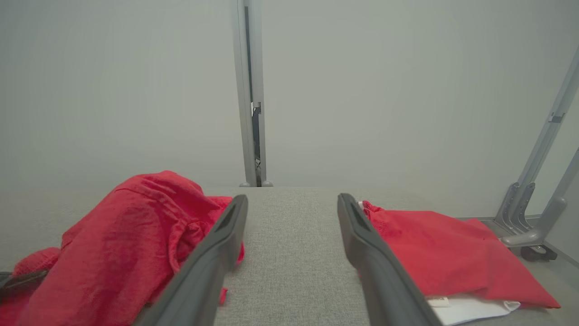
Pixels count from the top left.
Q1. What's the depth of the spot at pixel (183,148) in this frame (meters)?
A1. 0.690 m or so.

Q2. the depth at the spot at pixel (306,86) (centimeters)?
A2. About 63.9 cm.

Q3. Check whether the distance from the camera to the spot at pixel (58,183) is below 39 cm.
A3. no

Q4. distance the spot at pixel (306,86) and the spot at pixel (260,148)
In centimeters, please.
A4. That's roughly 23.1 cm.

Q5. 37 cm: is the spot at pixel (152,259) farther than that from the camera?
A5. no

